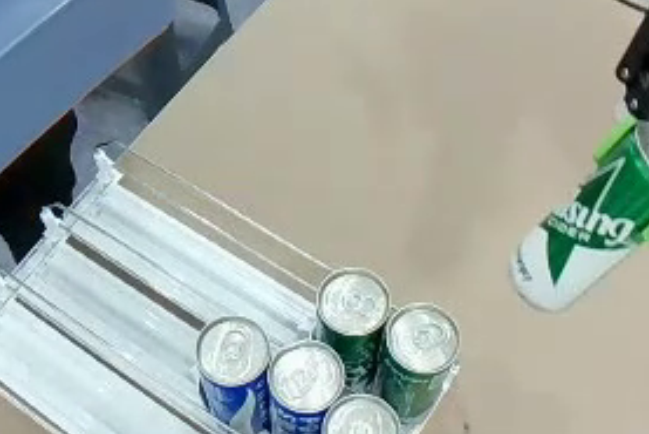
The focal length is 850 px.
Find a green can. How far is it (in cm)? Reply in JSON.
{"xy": [596, 219], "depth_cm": 46.2}
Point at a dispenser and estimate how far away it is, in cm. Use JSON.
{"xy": [78, 346], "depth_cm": 70.8}
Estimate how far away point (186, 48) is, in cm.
201.3
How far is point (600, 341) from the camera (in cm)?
72.4
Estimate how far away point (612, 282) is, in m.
0.749
